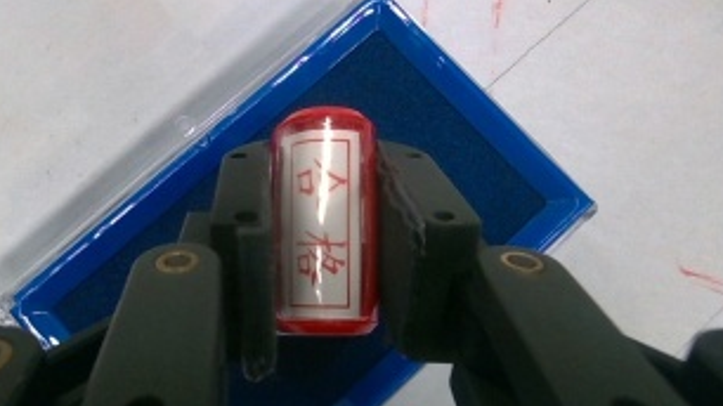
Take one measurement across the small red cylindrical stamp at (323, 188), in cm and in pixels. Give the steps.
True size ≈ 4.8 cm
Opposite edges: (323, 107), (323, 334)
Size in pixels = 334 - 107 = 227 px
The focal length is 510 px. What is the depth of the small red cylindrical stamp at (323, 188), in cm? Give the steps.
Depth = focal length · true size / size in pixels = 510 · 4.8 / 227 = 10.8 cm
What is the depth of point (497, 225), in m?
0.135
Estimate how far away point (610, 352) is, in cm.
6.2
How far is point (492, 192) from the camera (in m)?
0.136
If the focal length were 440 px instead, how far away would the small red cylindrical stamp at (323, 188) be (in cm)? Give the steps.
Depth = focal length · true size / size in pixels = 440 · 4.8 / 227 = 9.3 cm
